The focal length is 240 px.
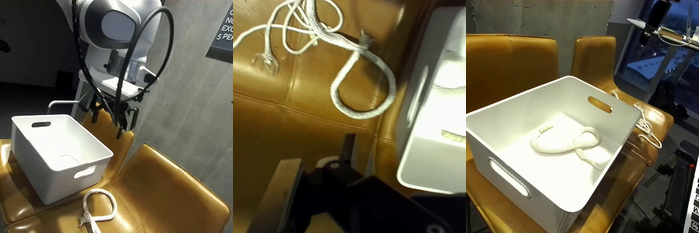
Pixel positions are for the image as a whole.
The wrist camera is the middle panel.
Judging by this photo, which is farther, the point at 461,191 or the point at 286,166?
the point at 461,191

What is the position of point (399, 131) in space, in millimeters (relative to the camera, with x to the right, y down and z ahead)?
(98, 30, 458)

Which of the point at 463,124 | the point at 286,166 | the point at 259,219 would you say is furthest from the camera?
the point at 463,124

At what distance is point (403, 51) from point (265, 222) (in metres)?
0.421

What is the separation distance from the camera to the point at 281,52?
488 millimetres

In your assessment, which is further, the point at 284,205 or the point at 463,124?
the point at 463,124

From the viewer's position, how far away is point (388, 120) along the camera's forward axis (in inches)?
20.16

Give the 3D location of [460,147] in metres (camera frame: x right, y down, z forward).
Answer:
(0.248, 0.070, 0.506)

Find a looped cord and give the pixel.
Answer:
(337, 41)

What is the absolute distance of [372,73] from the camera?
0.478 meters

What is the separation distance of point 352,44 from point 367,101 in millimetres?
122

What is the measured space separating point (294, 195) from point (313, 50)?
41.7 cm

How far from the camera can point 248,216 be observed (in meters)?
0.352

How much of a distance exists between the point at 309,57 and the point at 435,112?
28.0 cm

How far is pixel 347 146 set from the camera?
134 millimetres

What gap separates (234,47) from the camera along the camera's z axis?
0.491 metres

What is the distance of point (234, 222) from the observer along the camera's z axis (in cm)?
34.4

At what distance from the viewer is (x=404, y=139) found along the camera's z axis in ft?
1.279
